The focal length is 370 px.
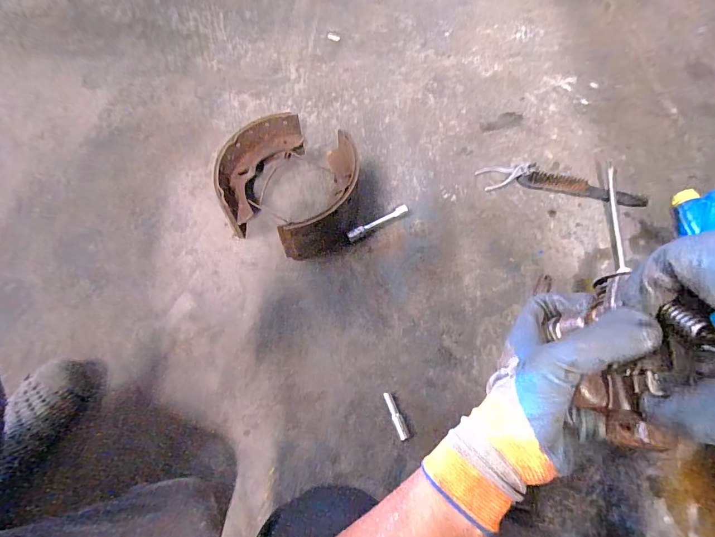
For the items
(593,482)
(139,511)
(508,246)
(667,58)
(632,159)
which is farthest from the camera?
(667,58)

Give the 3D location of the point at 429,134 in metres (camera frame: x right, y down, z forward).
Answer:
(0.182, -0.337, 0.930)

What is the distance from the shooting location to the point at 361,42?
1.08 m

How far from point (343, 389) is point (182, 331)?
329mm

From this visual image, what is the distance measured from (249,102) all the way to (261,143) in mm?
258

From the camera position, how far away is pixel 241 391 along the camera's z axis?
661 mm

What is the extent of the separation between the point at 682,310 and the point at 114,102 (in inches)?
46.19

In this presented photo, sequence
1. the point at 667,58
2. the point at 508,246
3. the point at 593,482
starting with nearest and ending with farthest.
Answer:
1. the point at 593,482
2. the point at 508,246
3. the point at 667,58

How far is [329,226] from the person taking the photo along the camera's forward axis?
0.73 meters

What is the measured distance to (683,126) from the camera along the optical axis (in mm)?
937

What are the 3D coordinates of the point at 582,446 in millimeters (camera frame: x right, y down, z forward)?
(381, 302, 624)

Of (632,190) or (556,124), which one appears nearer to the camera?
(632,190)

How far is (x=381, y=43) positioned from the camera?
1.09 metres

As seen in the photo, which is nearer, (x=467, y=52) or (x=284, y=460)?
(x=284, y=460)

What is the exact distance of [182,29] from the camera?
1087mm

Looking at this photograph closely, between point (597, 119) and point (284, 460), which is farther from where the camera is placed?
point (597, 119)

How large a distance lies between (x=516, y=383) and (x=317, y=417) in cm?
47.6

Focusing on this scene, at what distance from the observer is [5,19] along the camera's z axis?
101.4 centimetres

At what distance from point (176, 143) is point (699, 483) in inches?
48.33

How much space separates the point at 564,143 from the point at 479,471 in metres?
0.92

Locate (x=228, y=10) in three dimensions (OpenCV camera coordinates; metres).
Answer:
(-0.390, -0.782, 1.118)

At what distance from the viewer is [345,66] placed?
1.04m

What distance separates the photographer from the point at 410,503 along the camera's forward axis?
9.34 inches
